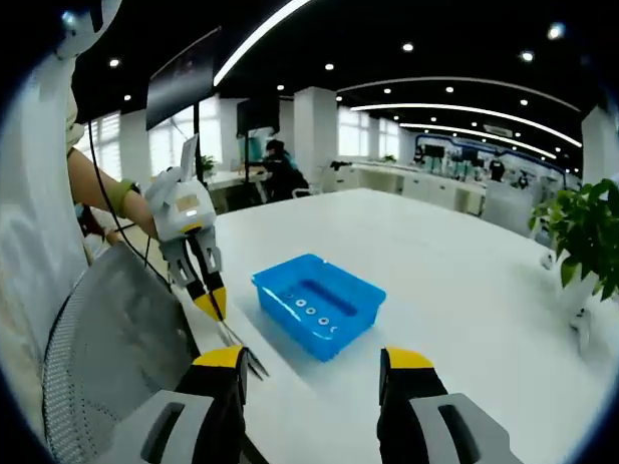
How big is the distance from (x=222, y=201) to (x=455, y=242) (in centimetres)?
272.5

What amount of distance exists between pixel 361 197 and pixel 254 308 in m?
0.879

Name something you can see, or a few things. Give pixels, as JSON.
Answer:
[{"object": "long light strip", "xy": [259, 32]}]

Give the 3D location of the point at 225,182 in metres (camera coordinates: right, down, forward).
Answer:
(-0.841, -0.501, 1.973)

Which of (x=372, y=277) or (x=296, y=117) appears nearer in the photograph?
(x=372, y=277)

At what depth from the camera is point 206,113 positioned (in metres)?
3.414

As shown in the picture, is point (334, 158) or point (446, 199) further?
point (334, 158)

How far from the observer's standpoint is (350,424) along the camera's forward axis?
5.59 inches

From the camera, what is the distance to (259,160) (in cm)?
187.0

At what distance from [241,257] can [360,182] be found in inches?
118.85

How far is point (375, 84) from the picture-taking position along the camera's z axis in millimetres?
3212

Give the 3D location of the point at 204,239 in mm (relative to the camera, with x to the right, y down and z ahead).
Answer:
(-141, 8, 260)

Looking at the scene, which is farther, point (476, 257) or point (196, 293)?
point (476, 257)

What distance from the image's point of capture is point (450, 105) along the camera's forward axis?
3.211m

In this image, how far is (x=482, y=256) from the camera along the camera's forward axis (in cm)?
46.0

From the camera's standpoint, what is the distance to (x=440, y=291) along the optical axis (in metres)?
0.340

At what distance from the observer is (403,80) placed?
2787mm

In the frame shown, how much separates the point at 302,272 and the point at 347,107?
5616 millimetres
